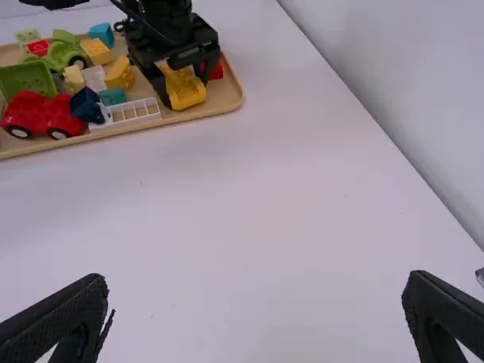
Judging by eye, the shallow tan wooden tray near (228,107) is 18.3 inches from the camera.
With respect to the gripper tips, the lateral displacement of the shallow tan wooden tray near (228,107) is 1.7 inches to the left.
The straight-line distance between the gripper tips and the red plastic toy car near (40,116) is 16.8 inches.
